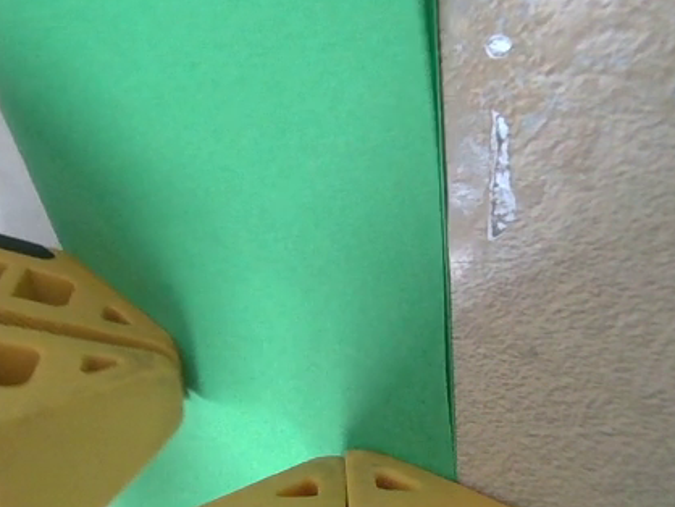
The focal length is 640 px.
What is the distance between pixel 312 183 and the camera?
0.077 m

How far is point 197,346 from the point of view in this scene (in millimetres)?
115

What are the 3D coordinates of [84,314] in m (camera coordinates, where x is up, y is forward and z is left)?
(-0.011, 0.119, 0.047)

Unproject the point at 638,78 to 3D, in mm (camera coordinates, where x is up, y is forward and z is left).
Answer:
(13, 48, -23)

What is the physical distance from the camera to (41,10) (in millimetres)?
113

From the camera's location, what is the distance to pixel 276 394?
0.331 feet

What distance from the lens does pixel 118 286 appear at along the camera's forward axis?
5.20 inches

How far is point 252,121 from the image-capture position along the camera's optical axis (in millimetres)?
82

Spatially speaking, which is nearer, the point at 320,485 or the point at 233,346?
the point at 320,485

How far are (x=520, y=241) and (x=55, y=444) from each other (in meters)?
0.077

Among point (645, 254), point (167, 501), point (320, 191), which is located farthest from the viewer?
point (167, 501)

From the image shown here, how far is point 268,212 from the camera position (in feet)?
0.283

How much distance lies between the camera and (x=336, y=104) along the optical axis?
0.070 meters

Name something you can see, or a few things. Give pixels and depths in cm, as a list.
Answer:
- paper (243, 129): 8.4 cm

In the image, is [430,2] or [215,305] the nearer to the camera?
[430,2]

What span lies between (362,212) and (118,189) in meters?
0.061

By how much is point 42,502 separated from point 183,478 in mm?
48

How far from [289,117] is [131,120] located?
0.128 ft
